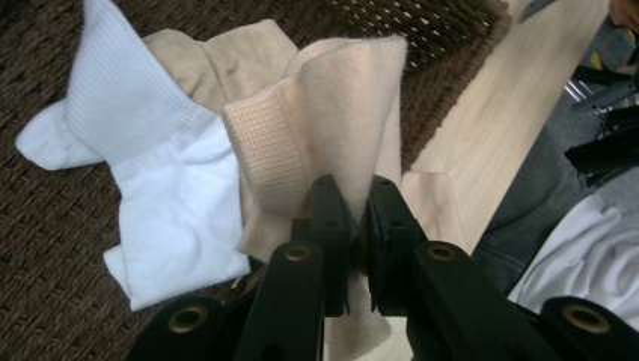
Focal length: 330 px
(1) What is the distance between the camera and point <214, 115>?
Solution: 22.7 cm
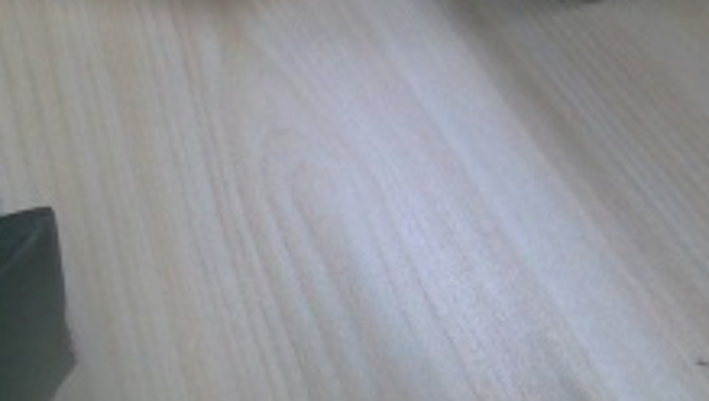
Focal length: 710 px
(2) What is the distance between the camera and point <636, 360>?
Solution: 14.0 cm
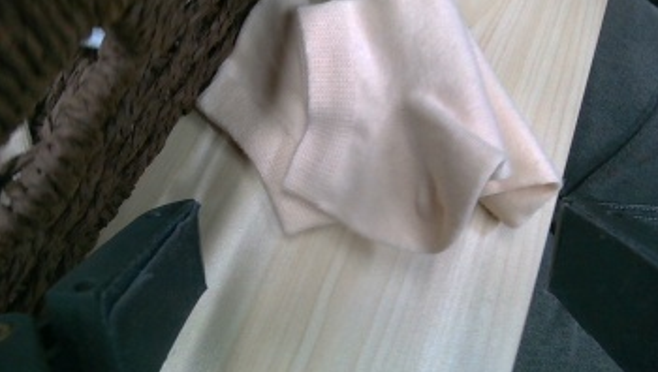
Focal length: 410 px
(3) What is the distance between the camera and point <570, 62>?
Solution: 20.7 cm
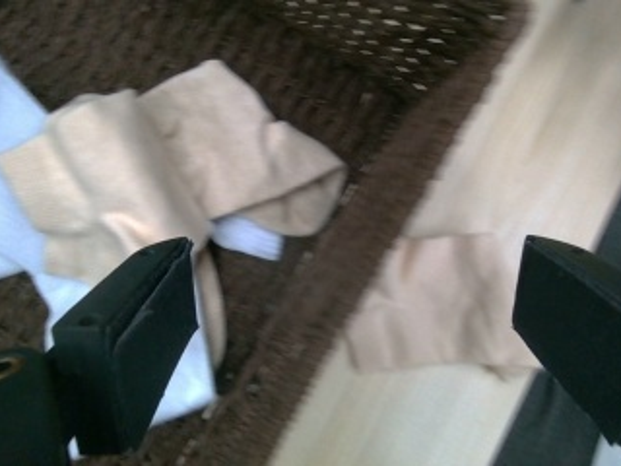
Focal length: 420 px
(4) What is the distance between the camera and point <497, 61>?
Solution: 15.7 cm
